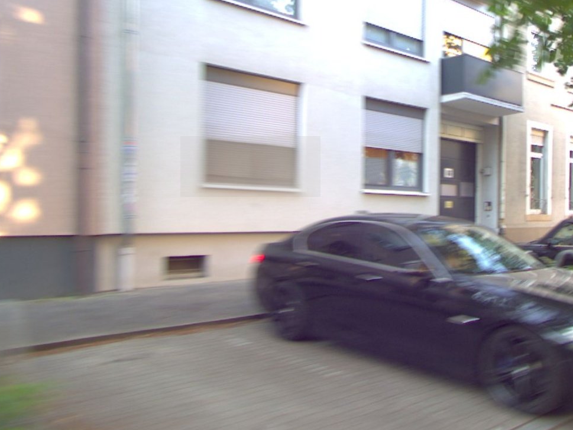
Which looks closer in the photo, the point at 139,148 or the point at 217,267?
the point at 139,148

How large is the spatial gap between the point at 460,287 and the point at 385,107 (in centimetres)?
830

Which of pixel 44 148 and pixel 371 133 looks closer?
pixel 44 148

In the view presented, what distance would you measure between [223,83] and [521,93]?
8.35m

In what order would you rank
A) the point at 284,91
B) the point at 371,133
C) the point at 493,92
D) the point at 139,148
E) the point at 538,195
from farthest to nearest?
the point at 538,195
the point at 493,92
the point at 371,133
the point at 284,91
the point at 139,148

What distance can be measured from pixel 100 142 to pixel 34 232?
150 centimetres

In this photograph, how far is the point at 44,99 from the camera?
8.37 meters

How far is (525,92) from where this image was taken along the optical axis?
16020mm

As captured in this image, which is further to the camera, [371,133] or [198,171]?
[371,133]

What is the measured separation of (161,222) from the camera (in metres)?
9.42

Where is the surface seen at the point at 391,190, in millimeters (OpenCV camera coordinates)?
(2271, -511, 12453)

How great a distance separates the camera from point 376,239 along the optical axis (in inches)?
236

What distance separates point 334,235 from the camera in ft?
22.0

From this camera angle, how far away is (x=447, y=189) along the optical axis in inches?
587

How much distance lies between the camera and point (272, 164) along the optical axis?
10.9 m

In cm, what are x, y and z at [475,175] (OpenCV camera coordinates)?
(518, -103, 1563)

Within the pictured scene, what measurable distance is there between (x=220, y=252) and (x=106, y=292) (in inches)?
81.8

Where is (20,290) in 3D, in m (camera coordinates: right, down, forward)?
(-3.49, 0.96, 8.24)

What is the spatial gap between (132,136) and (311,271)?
4.07 metres

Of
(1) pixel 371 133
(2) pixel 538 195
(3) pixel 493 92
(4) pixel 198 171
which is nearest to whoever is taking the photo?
(4) pixel 198 171

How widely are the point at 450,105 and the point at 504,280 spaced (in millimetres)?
10075

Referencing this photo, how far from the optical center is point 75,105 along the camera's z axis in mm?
8613

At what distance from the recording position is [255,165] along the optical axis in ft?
35.2
